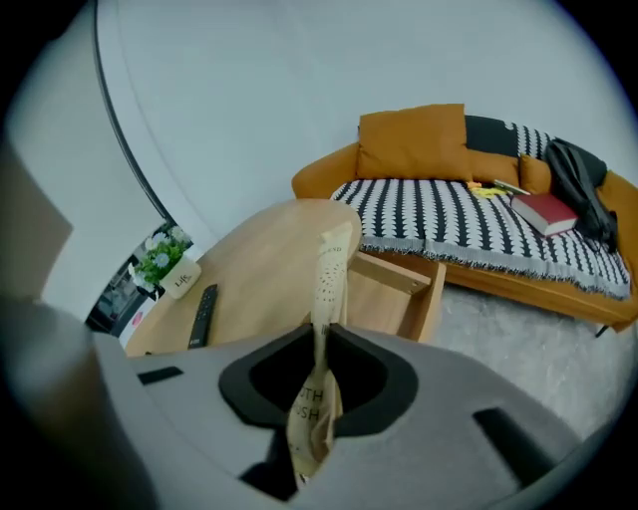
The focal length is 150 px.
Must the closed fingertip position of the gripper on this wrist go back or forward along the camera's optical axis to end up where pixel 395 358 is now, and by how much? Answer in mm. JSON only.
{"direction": "back", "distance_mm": 50}

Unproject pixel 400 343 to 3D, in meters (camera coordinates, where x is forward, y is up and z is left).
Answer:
(0.070, -0.052, -0.045)

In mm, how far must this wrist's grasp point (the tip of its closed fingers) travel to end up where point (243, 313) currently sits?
197

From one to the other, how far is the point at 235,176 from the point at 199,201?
20.2cm

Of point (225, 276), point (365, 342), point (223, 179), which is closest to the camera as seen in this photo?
point (365, 342)

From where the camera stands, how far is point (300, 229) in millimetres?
383

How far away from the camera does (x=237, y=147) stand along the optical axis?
575 mm

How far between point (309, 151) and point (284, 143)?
20.6 cm

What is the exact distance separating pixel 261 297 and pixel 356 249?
0.197 metres

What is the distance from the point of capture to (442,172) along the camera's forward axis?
1.523 feet

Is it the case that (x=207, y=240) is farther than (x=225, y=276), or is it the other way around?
(x=207, y=240)

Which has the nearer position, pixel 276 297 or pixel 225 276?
pixel 276 297

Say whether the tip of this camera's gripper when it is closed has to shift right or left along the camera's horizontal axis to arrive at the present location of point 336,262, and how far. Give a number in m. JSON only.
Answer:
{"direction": "right", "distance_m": 0.021}

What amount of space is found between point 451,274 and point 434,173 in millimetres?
403

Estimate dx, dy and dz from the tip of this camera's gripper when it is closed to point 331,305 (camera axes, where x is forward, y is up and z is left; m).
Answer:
(0.005, 0.011, -0.015)

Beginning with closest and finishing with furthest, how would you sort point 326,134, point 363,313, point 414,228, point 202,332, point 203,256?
point 202,332 → point 363,313 → point 414,228 → point 203,256 → point 326,134

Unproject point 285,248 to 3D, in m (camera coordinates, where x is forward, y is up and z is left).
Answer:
(0.343, 0.004, 0.081)

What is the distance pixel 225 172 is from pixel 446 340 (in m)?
1.131

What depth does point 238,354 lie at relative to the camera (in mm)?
61

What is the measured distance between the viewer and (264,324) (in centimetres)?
21.4

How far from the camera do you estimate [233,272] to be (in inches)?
13.45

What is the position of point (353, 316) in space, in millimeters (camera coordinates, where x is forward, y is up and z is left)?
(295, -138, -69)

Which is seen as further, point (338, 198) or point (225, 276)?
point (338, 198)

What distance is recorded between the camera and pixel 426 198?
0.435 meters

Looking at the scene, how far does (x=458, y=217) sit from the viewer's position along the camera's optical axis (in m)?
0.337

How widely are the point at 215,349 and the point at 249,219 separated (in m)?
0.586

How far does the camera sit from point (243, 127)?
1.835 ft
